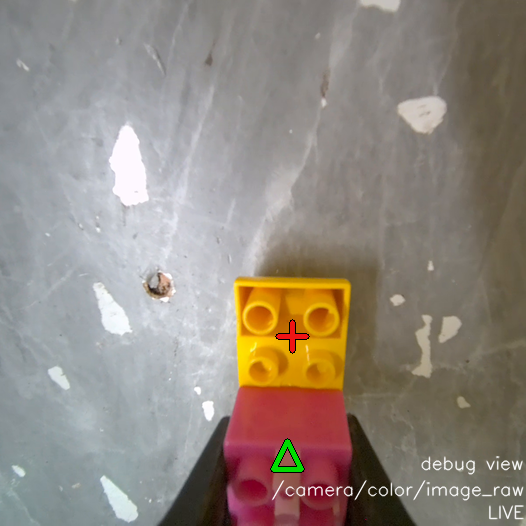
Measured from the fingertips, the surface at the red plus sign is 34 millimetres away.
